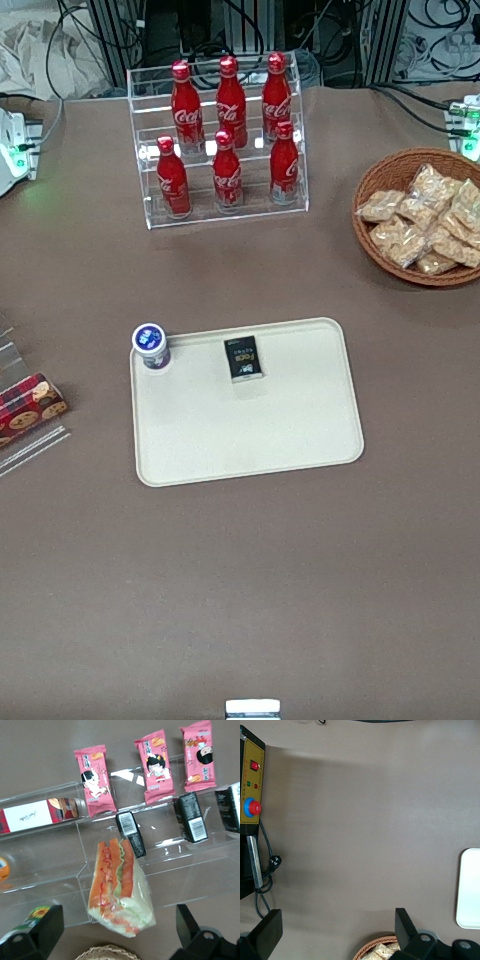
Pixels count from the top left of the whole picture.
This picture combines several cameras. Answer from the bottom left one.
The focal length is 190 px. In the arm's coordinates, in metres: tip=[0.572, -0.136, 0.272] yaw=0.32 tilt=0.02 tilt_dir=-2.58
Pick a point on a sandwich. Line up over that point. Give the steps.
Sandwich: at (117, 887)
Where the gripper would land: (124, 892)
Gap right in the picture: about -0.008 m
Gap up in the picture: about 0.001 m
Picture right, in the arm's axes = (cos(yaw), sin(yaw)) = (cos(0.32), sin(0.32)) = (0.949, 0.315)
Picture up, in the arm's axes = (-sin(yaw), cos(yaw)) = (-0.315, 0.949)
Move = gap right * picture right + gap up * picture up = -0.008 * (0.949, 0.315) + 0.001 * (-0.315, 0.949) = (-0.008, -0.002) m
Target = tip + move = (0.572, -0.136) + (-0.008, -0.002) = (0.564, -0.138) m
Distance to move = sqrt((-0.008)^2 + (-0.002)^2) = 0.008 m
Lined up before the move (within 0.02 m)? 0.008 < 0.02, so yes
